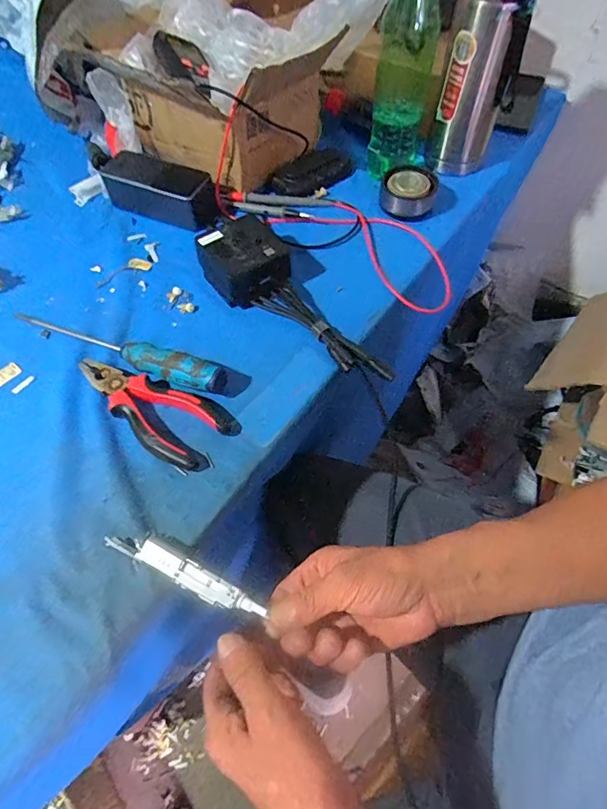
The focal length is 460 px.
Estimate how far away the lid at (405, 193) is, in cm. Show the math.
Edges: (379, 193), (437, 193)
Real size across the view ≈ 7.2 cm
Size in the image = 437 - 379 = 58 px
Distance = focal length * real size / size in the image = 460 * 7.2 / 58 = 57.1 cm
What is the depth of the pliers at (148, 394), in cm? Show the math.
Edges: (85, 359), (225, 436)
Real size across the view ≈ 14.4 cm
Size in the image = sqrt((225 - 85)^2 + (436 - 359)^2) = 160 px
Distance = focal length * real size / size in the image = 460 * 14.4 / 160 = 41.4 cm
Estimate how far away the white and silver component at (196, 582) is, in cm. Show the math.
Edges: (127, 538), (266, 618)
Real size across the view ≈ 11.9 cm
Size in the image = sqrt((266 - 127)^2 + (618 - 538)^2) = 160 px
Distance = focal length * real size / size in the image = 460 * 11.9 / 160 = 34.2 cm
